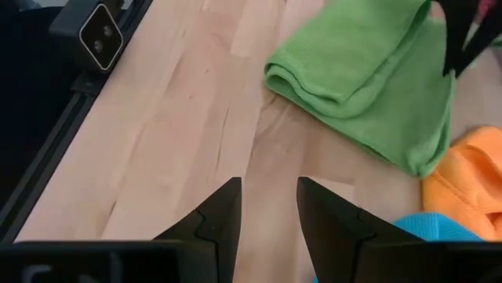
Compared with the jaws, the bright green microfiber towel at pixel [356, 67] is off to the right.
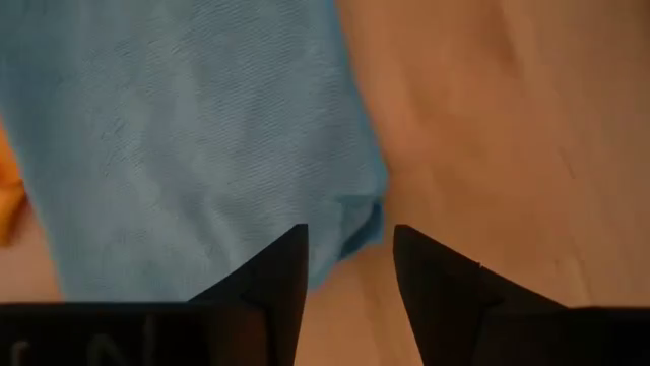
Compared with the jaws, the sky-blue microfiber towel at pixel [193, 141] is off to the left.
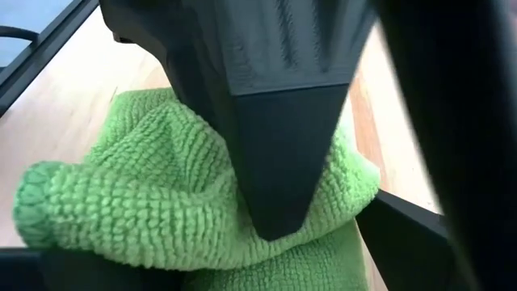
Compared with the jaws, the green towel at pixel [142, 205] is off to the left.
